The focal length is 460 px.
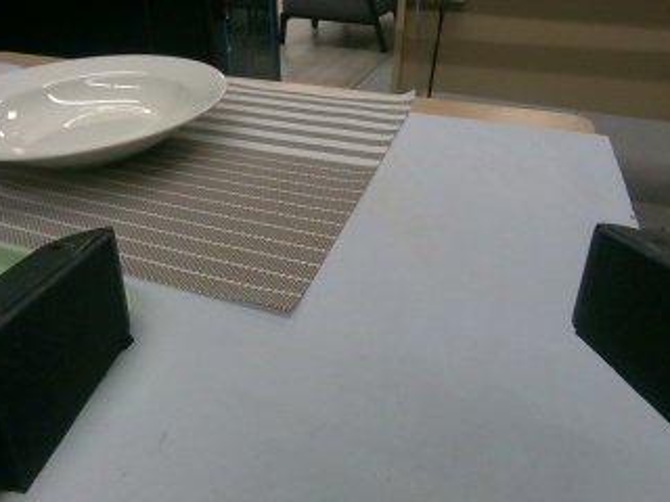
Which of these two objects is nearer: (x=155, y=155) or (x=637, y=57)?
(x=155, y=155)

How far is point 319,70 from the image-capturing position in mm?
2871

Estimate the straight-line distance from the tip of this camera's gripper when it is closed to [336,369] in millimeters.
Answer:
80

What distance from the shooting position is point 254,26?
1.802 meters

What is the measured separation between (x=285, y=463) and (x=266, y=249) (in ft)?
0.388

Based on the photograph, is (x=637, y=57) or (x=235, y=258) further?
(x=637, y=57)

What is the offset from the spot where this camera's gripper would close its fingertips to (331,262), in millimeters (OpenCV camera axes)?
(-6, -3, 123)

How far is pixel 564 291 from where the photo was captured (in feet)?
0.720

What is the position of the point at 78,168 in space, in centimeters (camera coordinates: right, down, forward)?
(-17.6, -5.7, 30.3)

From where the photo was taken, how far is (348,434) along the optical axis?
16.1 cm

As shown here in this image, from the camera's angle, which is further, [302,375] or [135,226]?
[135,226]

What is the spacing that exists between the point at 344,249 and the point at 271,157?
121mm

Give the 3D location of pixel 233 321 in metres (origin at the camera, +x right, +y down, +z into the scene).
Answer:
(-0.046, 0.032, 0.203)

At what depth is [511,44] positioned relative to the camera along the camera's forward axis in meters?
1.360

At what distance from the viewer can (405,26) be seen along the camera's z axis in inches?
55.14

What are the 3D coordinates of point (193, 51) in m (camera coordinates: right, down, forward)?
(-0.461, -0.651, 1.457)

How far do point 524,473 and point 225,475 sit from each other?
0.098 m

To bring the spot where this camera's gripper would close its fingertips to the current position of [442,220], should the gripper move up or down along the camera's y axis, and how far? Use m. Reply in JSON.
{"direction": "up", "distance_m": 0.026}

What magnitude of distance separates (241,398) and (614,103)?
155.2cm

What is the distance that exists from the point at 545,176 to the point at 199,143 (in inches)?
9.92

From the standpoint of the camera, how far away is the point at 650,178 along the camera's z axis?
1.789m

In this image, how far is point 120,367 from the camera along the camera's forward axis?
0.594ft

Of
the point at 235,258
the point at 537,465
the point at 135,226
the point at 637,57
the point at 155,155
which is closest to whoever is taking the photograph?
the point at 537,465

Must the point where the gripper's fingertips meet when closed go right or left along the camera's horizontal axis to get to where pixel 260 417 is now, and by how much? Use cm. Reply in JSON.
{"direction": "left", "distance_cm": 3.2}

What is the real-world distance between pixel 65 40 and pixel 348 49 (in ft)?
7.880

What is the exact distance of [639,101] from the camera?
134.6cm

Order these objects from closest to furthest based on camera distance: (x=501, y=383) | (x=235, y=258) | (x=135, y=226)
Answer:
(x=501, y=383) < (x=235, y=258) < (x=135, y=226)
